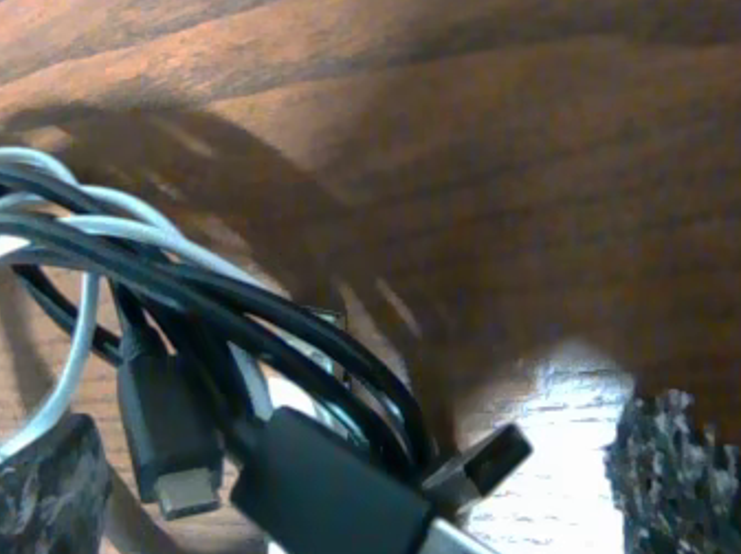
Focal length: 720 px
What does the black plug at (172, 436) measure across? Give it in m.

roughly 0.012 metres

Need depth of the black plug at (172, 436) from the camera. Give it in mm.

About 103 millimetres.

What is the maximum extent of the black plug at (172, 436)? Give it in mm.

34 millimetres.

